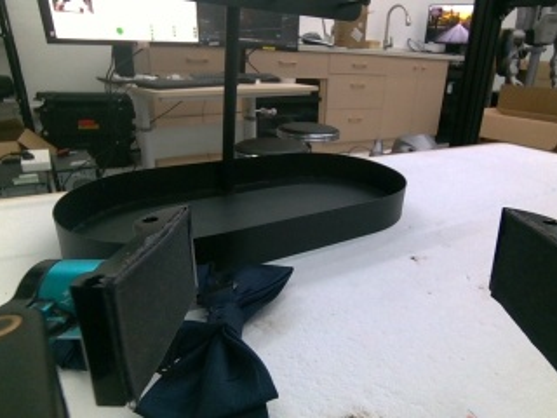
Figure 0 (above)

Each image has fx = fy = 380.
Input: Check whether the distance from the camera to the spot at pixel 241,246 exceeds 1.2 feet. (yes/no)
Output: No.
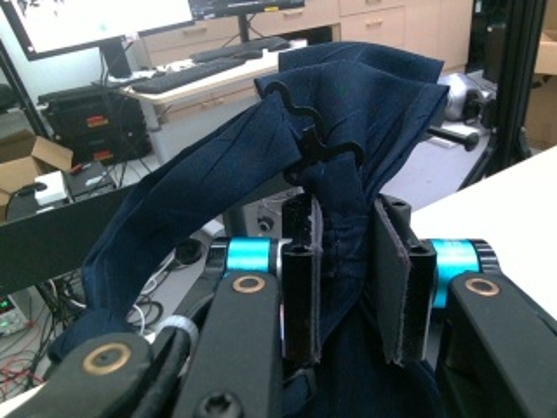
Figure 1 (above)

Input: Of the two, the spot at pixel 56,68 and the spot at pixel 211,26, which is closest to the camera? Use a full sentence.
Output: Of the spot at pixel 211,26 and the spot at pixel 56,68, the one nearer the lens is the spot at pixel 211,26.
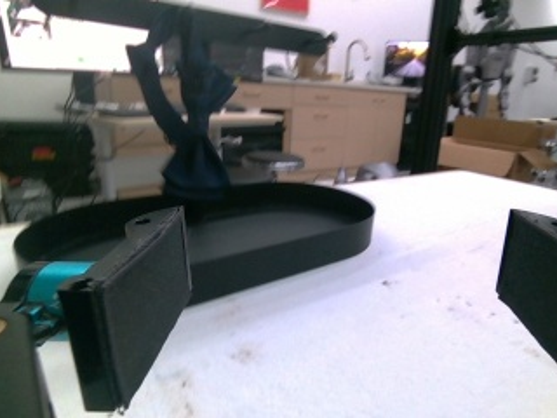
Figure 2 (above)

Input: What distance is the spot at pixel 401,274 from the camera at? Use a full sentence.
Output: From where the picture was taken, the spot at pixel 401,274 is about 1.0 feet away.
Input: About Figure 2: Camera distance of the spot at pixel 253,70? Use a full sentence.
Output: The distance from the camera to the spot at pixel 253,70 is 6.7 feet.
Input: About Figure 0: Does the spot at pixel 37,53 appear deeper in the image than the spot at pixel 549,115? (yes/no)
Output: Yes.
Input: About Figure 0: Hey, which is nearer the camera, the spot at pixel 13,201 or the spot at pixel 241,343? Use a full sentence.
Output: Of the spot at pixel 241,343 and the spot at pixel 13,201, the one nearer the lens is the spot at pixel 241,343.
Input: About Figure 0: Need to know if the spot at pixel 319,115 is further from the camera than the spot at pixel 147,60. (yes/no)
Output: Yes.
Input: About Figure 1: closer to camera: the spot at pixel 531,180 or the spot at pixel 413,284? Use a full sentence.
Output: Of the spot at pixel 531,180 and the spot at pixel 413,284, the lower depth value goes to the spot at pixel 413,284.
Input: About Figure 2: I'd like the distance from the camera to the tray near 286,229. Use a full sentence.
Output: The tray near 286,229 is at a depth of 1.3 feet.
